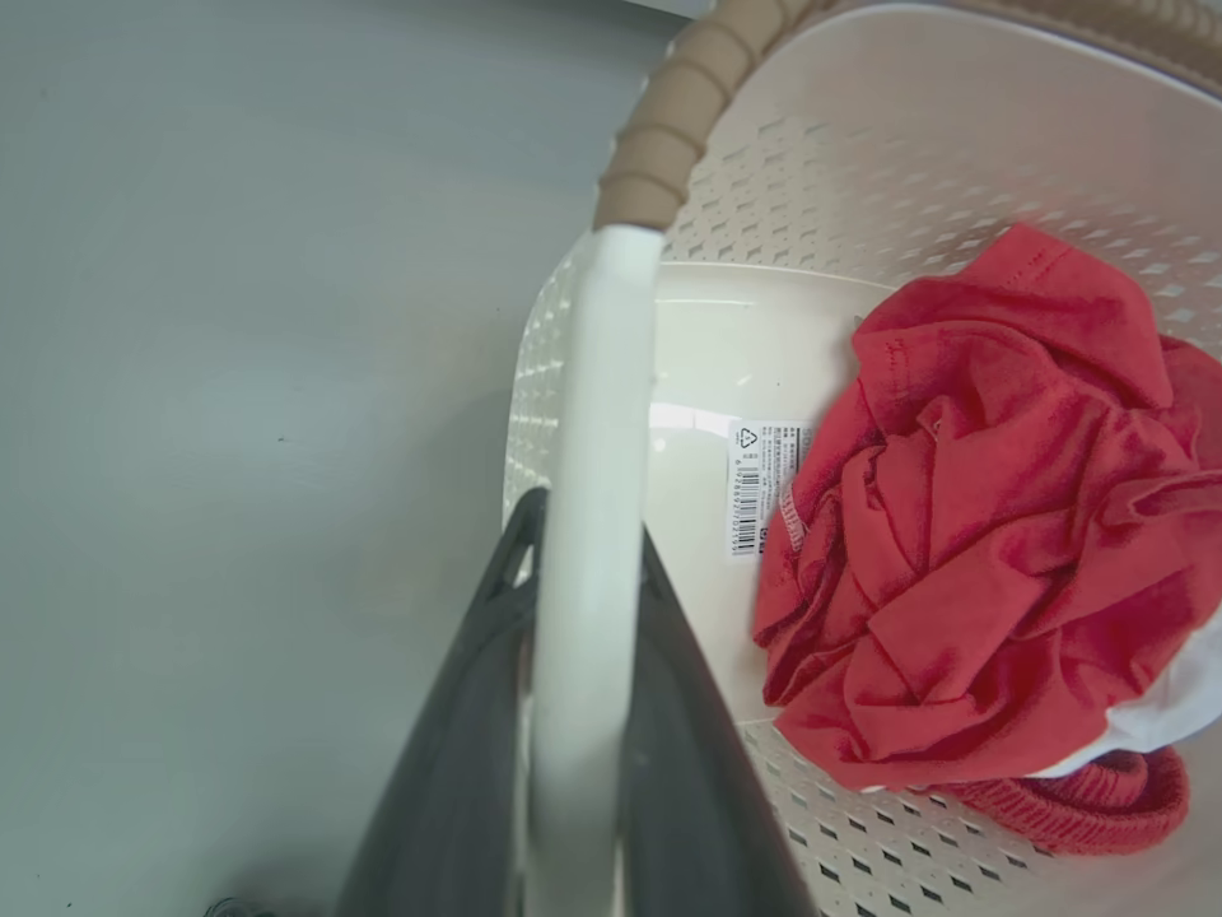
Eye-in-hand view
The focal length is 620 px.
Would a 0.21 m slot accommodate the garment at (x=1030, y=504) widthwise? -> Yes.
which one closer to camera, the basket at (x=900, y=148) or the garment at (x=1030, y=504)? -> basket
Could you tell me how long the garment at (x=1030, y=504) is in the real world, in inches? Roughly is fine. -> 7
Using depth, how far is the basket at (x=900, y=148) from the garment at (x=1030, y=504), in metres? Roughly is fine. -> 0.11
